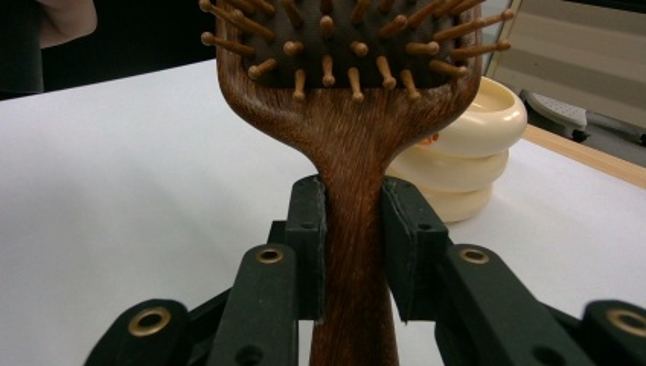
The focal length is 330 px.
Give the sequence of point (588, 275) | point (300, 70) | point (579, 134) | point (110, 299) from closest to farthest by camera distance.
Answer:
point (300, 70)
point (110, 299)
point (588, 275)
point (579, 134)

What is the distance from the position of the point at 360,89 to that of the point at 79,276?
0.236 meters

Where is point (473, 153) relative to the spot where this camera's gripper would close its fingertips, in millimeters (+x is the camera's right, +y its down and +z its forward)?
(96, -27, 117)

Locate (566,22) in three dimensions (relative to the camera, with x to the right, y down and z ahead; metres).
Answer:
(0.844, -0.556, 1.139)

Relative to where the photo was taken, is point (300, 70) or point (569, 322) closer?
point (569, 322)

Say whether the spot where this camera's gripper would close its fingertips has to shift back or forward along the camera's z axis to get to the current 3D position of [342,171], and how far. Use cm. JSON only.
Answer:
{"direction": "back", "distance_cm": 2.8}

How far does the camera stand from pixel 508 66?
4.397 ft

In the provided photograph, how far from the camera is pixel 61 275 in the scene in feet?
0.714

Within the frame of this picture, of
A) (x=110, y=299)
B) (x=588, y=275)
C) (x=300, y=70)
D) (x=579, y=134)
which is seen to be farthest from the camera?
(x=579, y=134)

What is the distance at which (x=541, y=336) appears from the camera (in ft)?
0.151

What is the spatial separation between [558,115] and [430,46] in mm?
1986

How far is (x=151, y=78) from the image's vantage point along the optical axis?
47.0 cm

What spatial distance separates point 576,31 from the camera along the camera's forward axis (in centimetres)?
112.8

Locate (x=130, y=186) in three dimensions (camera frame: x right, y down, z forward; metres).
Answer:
(-0.169, 0.004, 0.290)

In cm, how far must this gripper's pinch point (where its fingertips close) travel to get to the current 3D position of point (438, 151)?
14.3

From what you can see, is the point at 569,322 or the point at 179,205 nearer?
the point at 569,322

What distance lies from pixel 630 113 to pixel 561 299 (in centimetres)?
130.5

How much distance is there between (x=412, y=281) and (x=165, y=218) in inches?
9.54

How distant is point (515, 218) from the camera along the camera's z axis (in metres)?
0.289

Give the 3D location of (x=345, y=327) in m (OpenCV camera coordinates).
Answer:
(0.006, 0.035, 0.080)

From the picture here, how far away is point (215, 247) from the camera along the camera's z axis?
24.4cm

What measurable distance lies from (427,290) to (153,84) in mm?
486

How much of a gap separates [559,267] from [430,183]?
0.386 feet

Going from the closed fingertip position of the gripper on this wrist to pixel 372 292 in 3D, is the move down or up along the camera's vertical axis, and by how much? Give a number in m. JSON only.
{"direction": "down", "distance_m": 0.020}

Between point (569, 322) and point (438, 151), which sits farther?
point (438, 151)

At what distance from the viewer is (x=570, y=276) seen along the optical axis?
0.798ft

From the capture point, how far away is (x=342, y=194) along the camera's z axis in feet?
0.279
